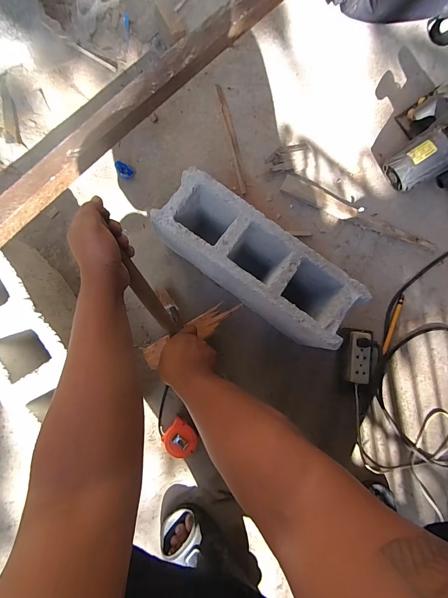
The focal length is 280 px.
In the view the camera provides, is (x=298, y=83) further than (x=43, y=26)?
Yes

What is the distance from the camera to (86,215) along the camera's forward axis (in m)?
0.36

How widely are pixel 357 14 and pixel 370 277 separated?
0.69m

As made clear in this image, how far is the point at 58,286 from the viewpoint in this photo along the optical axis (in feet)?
1.86

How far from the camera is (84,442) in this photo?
26.3 centimetres

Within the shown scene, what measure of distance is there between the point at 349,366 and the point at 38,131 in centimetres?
87.2

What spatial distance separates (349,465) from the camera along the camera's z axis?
24.95 inches

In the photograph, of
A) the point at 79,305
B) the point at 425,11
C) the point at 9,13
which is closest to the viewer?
the point at 79,305

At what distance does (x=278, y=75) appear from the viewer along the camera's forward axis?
73.0 centimetres

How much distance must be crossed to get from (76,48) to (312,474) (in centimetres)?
88.7

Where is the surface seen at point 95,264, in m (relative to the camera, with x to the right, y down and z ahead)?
(-0.164, -0.044, 0.364)

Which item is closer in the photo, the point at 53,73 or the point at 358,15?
the point at 53,73

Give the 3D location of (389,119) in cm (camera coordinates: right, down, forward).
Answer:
(43.2, -46.9, 73.8)

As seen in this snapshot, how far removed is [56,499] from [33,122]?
2.430 feet

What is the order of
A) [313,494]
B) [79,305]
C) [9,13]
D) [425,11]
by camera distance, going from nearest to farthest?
[313,494]
[79,305]
[9,13]
[425,11]

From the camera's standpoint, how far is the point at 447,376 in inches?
26.67

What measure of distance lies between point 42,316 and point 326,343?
1.505 ft

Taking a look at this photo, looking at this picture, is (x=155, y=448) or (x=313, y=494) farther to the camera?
(x=155, y=448)

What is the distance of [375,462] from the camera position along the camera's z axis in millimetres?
646

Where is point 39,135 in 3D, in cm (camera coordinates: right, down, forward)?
(-41.1, -36.4, 63.3)

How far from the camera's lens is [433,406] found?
2.167 feet

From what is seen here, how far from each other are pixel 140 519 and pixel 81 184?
744 mm

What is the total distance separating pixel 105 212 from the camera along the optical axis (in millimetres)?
404
